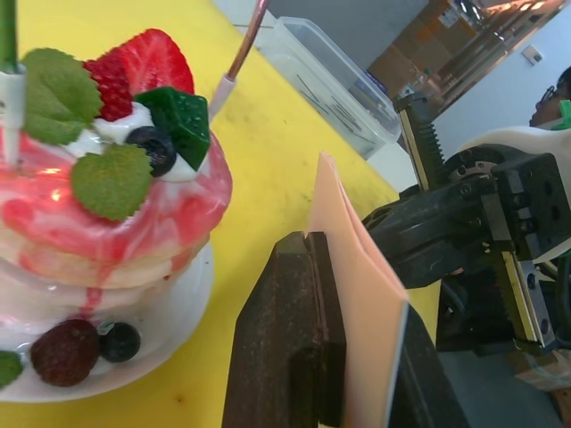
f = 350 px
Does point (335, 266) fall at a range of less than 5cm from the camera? nope
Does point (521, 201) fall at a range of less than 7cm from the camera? nope
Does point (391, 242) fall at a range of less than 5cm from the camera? nope
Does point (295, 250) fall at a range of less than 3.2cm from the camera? nope
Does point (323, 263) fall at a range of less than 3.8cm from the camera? nope
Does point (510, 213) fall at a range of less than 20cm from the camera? yep
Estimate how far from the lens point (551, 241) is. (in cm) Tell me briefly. The camera is 12.5cm from point (551, 241).
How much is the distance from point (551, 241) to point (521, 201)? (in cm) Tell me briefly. 2.0cm
